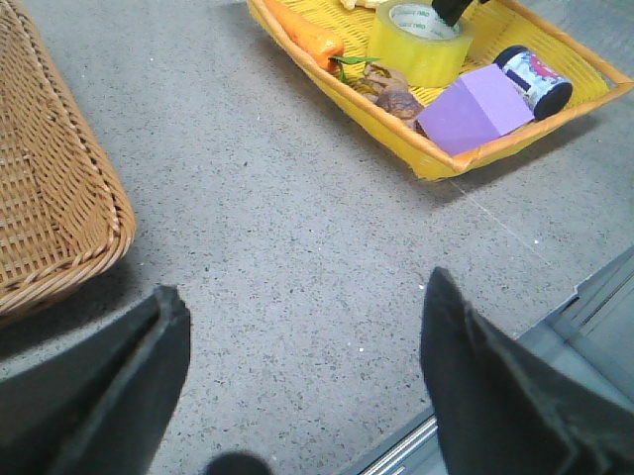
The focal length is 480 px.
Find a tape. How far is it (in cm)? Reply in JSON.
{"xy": [412, 42], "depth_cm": 50.3}
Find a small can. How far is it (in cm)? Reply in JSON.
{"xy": [545, 89], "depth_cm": 48.7}
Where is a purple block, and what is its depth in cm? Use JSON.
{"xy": [480, 108], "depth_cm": 39.2}
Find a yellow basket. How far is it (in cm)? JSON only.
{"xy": [505, 24], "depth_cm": 57.6}
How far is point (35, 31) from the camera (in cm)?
39.9
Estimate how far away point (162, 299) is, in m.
0.100
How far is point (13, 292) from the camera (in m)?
0.238
